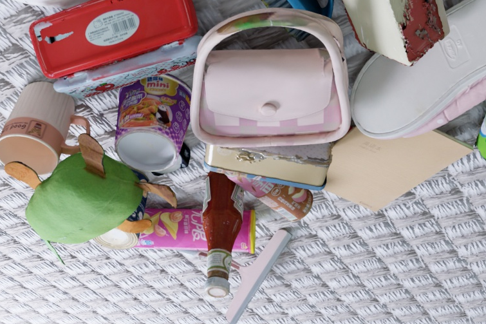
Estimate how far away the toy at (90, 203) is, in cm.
78.0
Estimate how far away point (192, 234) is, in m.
0.945
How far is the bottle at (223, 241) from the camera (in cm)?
85.2
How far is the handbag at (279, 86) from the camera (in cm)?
66.7
